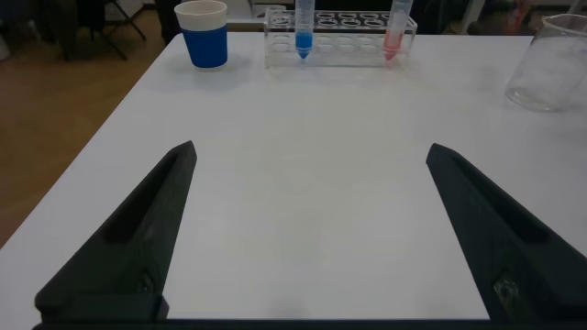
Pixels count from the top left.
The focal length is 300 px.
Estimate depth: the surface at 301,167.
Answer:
0.323 m or so.
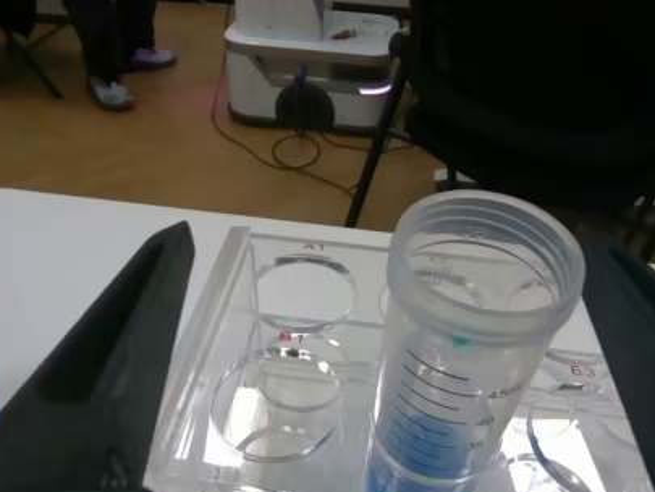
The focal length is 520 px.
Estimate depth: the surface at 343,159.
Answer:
1.687 m or so.
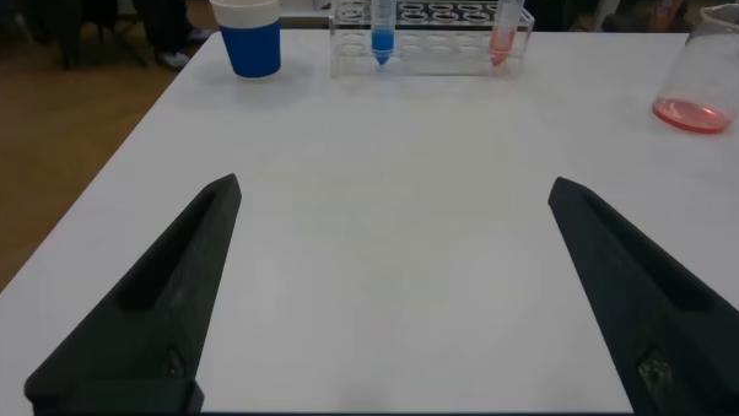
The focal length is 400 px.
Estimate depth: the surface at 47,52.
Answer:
2.248 m or so.
